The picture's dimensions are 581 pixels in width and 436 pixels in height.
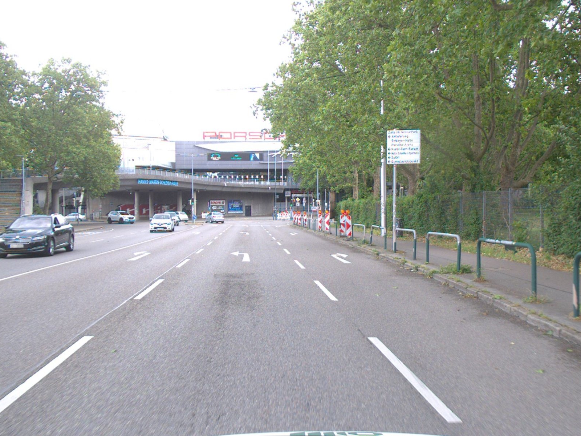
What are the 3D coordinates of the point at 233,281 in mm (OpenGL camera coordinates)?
(-1239, -1321, -12803)

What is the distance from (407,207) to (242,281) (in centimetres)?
2246

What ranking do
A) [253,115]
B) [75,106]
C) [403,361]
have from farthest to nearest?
1. [75,106]
2. [253,115]
3. [403,361]

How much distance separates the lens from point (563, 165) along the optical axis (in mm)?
16807

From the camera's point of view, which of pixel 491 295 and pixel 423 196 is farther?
pixel 423 196

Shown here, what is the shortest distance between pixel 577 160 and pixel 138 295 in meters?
11.5

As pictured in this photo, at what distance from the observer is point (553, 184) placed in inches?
684

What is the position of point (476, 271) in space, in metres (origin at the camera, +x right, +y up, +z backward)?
(4.08, -1.13, -12.76)

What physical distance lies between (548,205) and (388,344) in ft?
42.5

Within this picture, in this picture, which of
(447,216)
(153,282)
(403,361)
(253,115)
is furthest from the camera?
(253,115)

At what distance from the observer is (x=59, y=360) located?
6.04 metres

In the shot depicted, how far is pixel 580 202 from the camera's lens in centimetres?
1565

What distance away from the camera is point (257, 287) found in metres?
11.8

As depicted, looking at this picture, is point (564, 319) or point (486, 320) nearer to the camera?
point (564, 319)

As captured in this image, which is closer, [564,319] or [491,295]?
[564,319]

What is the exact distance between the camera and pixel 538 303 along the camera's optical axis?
9.23m

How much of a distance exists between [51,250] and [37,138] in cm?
4004

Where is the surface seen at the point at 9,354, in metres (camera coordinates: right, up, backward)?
(-2.98, -1.38, -6.31)

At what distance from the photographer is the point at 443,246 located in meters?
23.7

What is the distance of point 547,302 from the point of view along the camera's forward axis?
934 cm

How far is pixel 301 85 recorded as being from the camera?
2673 cm

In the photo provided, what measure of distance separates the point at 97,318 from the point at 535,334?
5.95m

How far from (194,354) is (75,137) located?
58.9 m
